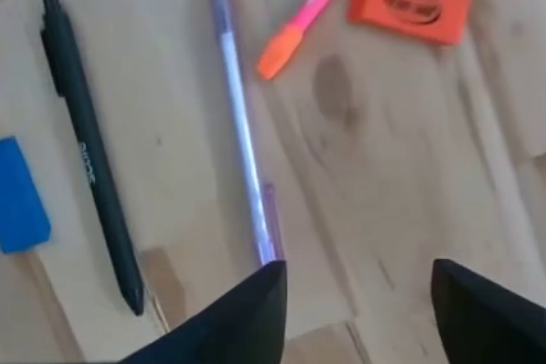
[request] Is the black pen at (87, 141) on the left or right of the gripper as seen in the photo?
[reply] left
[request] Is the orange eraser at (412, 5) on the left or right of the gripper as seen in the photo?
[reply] right
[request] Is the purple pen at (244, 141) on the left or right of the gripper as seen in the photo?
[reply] left
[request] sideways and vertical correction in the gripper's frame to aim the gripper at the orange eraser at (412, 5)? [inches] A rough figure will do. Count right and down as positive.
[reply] [1, -3]
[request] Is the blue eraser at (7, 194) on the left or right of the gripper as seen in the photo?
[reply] left
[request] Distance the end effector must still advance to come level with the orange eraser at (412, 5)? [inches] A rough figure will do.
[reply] 4
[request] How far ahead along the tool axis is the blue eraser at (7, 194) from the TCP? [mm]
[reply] 79
